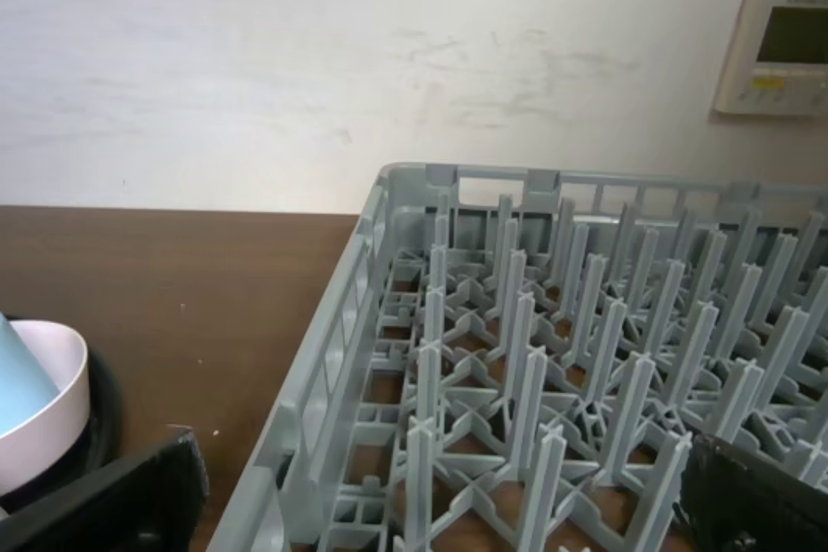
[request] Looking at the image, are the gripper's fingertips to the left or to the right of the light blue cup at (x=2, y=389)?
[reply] right
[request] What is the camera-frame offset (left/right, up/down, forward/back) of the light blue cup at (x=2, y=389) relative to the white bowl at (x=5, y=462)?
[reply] left 0.004 m; up 0.037 m; forward 0.002 m
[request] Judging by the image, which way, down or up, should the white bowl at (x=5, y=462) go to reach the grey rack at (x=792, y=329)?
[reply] up
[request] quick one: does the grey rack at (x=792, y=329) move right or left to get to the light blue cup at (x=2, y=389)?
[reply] left
